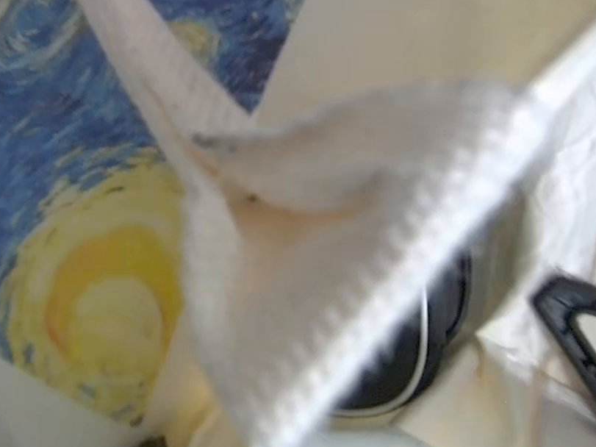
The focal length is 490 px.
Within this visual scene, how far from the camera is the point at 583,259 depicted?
0.266 meters

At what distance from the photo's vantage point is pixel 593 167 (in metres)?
0.267

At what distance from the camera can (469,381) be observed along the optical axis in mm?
277

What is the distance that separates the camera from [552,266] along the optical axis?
10.49 inches

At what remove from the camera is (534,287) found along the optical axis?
0.270 m
